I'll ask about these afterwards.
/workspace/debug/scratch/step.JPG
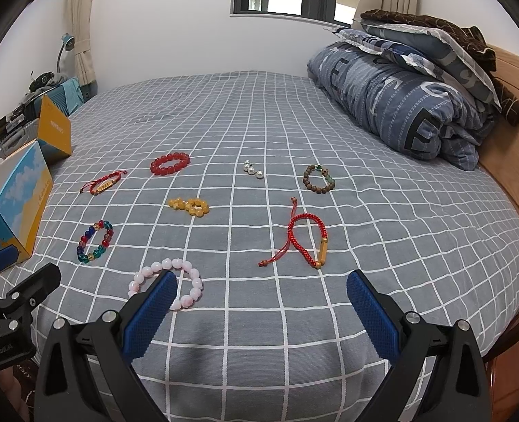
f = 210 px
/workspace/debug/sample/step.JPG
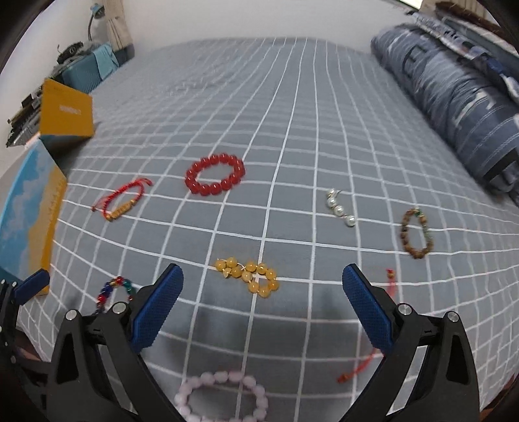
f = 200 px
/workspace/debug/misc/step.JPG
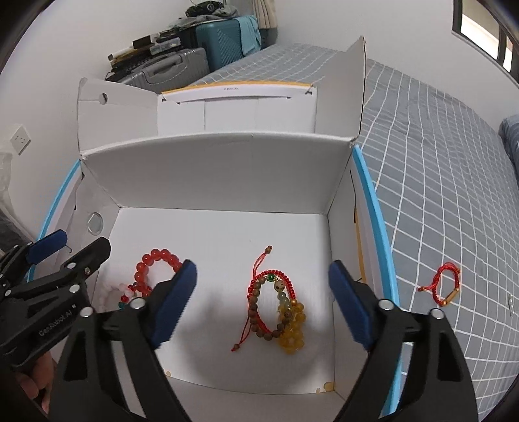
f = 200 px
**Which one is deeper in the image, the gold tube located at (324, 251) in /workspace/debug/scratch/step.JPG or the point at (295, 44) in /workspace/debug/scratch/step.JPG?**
point at (295, 44) in /workspace/debug/scratch/step.JPG

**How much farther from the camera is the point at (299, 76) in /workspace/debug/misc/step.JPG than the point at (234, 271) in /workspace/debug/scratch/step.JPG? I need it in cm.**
41.5

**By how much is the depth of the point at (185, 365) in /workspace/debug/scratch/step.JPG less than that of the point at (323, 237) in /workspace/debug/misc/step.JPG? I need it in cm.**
11.2

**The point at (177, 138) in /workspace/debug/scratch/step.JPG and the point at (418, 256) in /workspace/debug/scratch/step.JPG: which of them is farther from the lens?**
point at (177, 138) in /workspace/debug/scratch/step.JPG

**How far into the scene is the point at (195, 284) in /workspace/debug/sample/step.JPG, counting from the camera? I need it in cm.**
16.9

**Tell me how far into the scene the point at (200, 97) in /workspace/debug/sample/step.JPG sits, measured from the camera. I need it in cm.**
42.2

